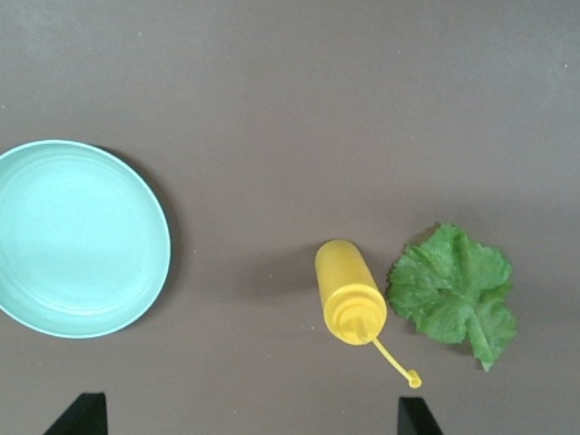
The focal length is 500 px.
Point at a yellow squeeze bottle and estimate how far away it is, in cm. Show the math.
Pixel: (353, 302)
Edge pixels: (333, 334), (386, 308)
Span in pixels = √((386 - 333)² + (334 - 308)²) = 59 px
Physical span ≈ 4.4 cm
Distance from the camera = focal length · physical span / span in pixels = 500 · 4.4 / 59 = 37.3 cm
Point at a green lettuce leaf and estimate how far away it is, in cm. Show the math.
Pixel: (449, 281)
Edge pixels: (401, 257), (515, 322)
Span in pixels = √((515 - 401)² + (322 - 257)²) = 131 px
Physical span ≈ 14.2 cm
Distance from the camera = focal length · physical span / span in pixels = 500 · 14.2 / 131 = 54.2 cm
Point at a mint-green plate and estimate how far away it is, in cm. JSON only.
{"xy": [64, 230], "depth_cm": 48.9}
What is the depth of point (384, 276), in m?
0.51
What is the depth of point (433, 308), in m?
0.51
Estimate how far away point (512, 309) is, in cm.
52.4
